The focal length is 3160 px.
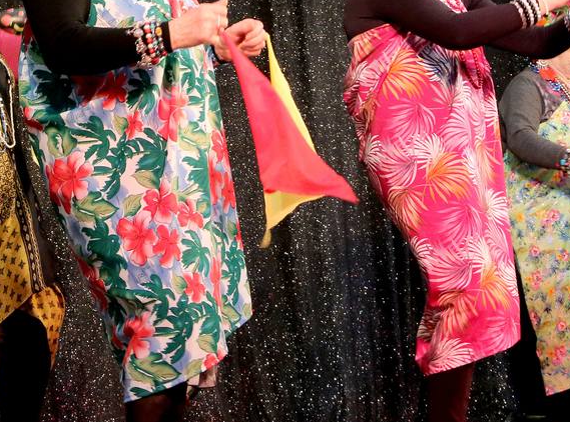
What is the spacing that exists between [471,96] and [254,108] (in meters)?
1.33

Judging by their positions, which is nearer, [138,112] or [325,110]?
[138,112]

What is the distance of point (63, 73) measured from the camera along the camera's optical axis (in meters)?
5.45

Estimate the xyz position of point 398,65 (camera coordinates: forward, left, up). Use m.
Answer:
(6.75, -0.24, 0.31)

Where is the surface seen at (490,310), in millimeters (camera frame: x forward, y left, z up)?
(6583, -426, -207)

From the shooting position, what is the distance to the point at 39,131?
562cm

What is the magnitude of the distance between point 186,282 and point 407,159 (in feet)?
4.33

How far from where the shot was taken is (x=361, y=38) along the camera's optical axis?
691 centimetres

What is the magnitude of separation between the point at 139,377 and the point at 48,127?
498 mm

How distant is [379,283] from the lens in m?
12.3

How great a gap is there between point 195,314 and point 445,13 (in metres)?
1.31

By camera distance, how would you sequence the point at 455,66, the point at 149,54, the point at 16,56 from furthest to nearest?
the point at 16,56 → the point at 455,66 → the point at 149,54

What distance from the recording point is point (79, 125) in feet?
18.1

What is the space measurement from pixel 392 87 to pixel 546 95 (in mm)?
4027

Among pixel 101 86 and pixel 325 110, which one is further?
pixel 325 110

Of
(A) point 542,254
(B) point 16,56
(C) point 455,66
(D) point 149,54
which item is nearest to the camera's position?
(D) point 149,54

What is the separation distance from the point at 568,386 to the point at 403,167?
388 cm

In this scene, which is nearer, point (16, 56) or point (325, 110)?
point (16, 56)

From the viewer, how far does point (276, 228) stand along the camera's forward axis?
38.0 ft

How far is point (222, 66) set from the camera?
1150 cm

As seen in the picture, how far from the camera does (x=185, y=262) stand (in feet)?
17.8

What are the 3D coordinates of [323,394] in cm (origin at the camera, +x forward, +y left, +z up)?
(1180, -14, -69)

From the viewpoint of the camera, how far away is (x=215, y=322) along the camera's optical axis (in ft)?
17.9
